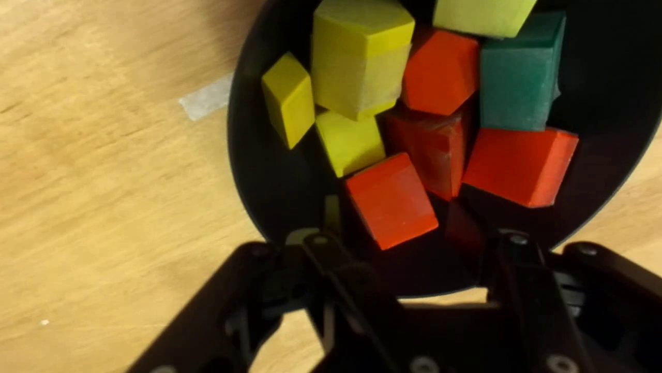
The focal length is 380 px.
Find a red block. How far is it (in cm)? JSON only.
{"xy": [393, 202], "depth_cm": 18.4}
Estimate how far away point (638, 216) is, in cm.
27.7
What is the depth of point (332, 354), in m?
0.08
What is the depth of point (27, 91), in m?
0.18
